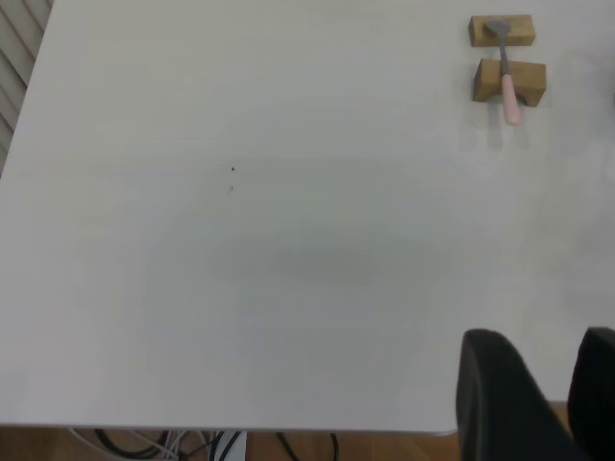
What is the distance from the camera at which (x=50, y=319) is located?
1.678 ft

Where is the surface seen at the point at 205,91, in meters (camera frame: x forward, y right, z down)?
(0.616, -0.114, -0.153)

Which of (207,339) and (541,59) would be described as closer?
(207,339)

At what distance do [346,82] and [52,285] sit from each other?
13.68 inches

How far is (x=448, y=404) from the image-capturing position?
467 mm

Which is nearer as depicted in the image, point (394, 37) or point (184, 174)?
point (184, 174)

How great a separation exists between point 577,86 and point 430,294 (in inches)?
10.94

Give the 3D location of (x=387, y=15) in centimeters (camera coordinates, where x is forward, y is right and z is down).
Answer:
(65.5, 8.1, -24.6)

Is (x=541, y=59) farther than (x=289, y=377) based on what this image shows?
Yes

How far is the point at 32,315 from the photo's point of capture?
0.51 metres

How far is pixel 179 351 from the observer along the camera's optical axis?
49.5cm

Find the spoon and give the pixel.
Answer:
[505, 75]

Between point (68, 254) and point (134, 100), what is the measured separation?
7.07 inches

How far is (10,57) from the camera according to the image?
0.65m

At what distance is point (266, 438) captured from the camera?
139.4cm

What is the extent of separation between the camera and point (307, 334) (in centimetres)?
49.8

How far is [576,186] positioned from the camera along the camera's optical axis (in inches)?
21.72
